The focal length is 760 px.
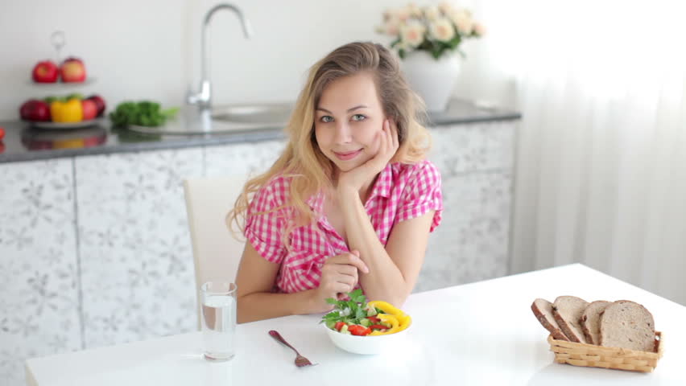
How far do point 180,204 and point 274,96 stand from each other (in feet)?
2.78

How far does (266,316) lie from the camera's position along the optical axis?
1534mm

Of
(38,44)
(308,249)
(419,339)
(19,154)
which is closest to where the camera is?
(419,339)

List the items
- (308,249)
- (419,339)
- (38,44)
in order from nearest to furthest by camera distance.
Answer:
(419,339)
(308,249)
(38,44)

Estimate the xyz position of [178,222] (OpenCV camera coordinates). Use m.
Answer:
(-0.52, 0.09, 2.41)

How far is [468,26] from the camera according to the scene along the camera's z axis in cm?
281

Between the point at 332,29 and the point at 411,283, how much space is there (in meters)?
1.81

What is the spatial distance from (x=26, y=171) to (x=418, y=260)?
3.98 ft

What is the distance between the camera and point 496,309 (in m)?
1.45

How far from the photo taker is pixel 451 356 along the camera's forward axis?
48.8 inches

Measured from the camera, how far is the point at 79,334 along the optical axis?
7.68 ft

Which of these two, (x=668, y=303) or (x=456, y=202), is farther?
(x=456, y=202)

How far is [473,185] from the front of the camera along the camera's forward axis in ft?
9.50

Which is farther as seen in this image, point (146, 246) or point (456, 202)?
point (456, 202)

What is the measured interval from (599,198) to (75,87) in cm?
189

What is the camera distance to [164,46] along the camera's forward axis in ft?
9.38

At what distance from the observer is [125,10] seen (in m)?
2.76

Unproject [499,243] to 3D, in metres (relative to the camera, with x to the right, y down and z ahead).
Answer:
(0.62, 0.20, 3.02)

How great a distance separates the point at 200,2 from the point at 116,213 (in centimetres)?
97

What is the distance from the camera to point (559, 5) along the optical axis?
9.10 feet

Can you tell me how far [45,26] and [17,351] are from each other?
112cm

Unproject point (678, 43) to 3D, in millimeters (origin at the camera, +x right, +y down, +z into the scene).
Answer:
(1031, -461, 2348)
